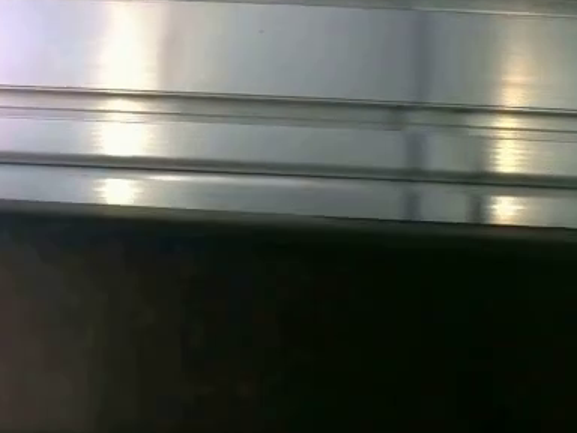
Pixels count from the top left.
### Checking: how far is the point at (335, 178) from my camera right now? No need to be exact.
0.21 m

### Estimate depth: the point at (107, 42). No need to be exact.
0.21 m

### Calculate the distance from the point at (457, 215) to the point at (166, 155). No need to be exact.
0.11 m

### How far away does the point at (166, 155) sit from the point where this was shot? No need to be exact.
0.21 m

### What depth would a depth sensor at the camera report for the point at (77, 163)? No need to be exact.
0.21 m

### From the point at (107, 42), how far is the point at (335, 178)? No need to be exact.
0.09 m

### How far does the camera sit from the point at (478, 80)? No need to be exact.
0.21 m

### How far does the point at (457, 215) lie from the point of view of this shot? No need to be exact.
0.21 m

